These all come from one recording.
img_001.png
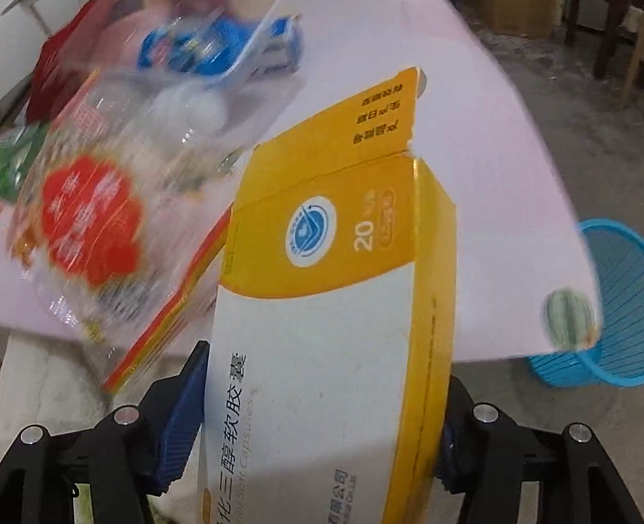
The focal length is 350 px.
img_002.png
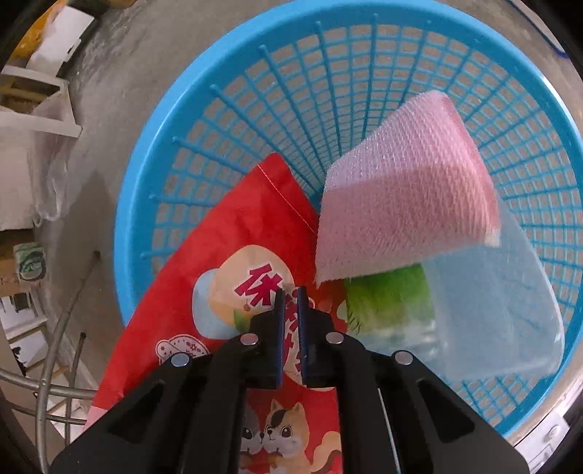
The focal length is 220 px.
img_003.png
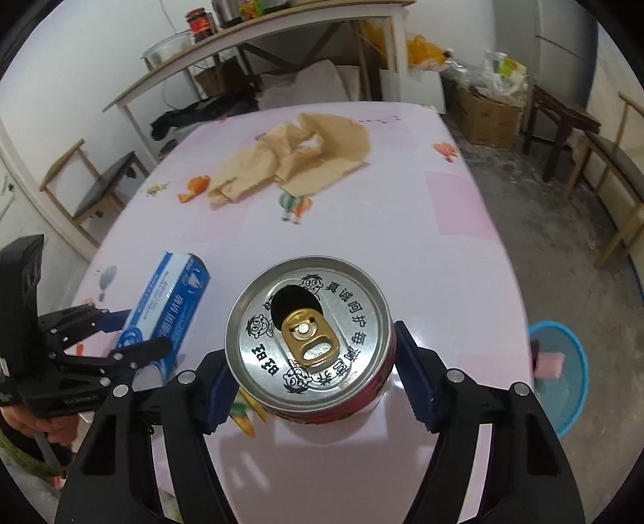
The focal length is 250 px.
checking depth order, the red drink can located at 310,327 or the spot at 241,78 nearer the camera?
The red drink can located at 310,327.
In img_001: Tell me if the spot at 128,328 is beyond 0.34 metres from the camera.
No.
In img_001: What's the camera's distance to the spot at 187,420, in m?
0.083 metres.
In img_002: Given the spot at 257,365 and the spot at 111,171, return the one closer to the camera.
The spot at 257,365.
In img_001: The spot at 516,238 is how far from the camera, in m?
0.144 metres.
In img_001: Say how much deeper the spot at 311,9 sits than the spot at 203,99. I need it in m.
0.124 metres.
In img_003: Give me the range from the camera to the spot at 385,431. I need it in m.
0.127 metres.
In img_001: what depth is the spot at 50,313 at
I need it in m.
0.167 metres.
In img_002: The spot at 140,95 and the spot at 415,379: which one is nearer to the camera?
The spot at 415,379.
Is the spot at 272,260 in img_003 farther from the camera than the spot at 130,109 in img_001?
Yes.
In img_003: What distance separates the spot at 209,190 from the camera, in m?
0.287 metres.
